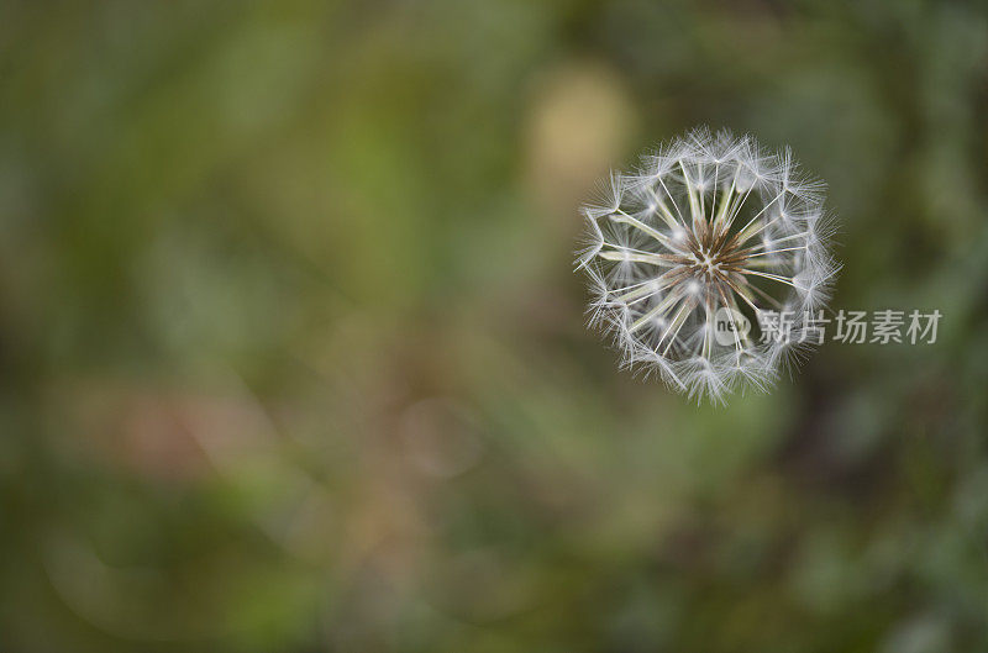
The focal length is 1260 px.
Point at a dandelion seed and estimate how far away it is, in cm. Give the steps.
Pixel: (708, 262)
Edges: (666, 383), (750, 138)
Size in pixels = √((750 - 666)² + (383 - 138)²) = 259 px
Physical size ≈ 3.9 cm
Distance = focal length · physical size / size in pixels = 1260 · 3.9 / 259 = 19.0 cm
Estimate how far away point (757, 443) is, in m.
0.278
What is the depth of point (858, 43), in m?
0.246
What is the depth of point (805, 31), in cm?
25.9
